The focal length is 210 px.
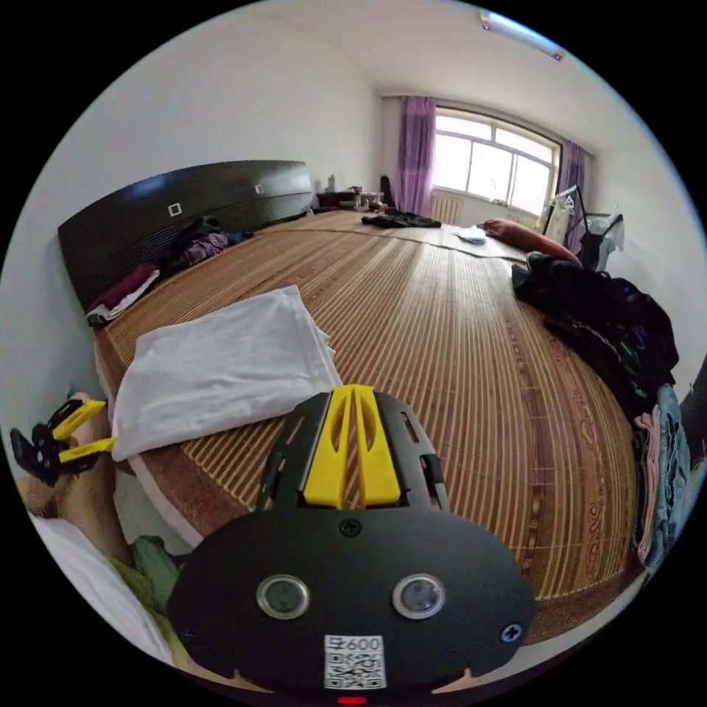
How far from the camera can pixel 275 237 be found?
1.360m

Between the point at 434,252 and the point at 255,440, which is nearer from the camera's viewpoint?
the point at 255,440

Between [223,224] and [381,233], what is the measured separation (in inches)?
66.89

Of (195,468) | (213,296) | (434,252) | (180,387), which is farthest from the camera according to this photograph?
(434,252)

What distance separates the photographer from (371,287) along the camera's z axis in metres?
0.711

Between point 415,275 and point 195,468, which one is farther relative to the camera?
point 415,275

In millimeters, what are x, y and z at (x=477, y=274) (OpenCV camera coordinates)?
(604, -437, 851)

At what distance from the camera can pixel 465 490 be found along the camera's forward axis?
0.884ft

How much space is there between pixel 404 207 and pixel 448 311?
6.034 metres

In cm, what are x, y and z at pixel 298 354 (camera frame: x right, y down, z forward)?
(-11.8, -2.2, 44.2)

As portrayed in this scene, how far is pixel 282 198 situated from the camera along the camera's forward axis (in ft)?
7.225

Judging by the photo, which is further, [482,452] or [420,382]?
[420,382]

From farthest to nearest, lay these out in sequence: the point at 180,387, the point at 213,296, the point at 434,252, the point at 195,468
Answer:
the point at 434,252
the point at 213,296
the point at 180,387
the point at 195,468

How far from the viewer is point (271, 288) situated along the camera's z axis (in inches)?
28.76

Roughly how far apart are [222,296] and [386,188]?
20.671ft

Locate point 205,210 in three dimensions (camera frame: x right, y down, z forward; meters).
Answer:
(-1.477, -1.527, 1.412)

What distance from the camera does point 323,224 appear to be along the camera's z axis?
5.253 feet

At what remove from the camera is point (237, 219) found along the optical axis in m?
1.783

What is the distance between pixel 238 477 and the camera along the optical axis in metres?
0.280

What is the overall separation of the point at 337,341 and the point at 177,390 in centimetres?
40.7

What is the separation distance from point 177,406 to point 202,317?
13.78 inches

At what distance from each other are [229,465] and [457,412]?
0.428 meters

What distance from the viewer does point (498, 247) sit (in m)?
1.216
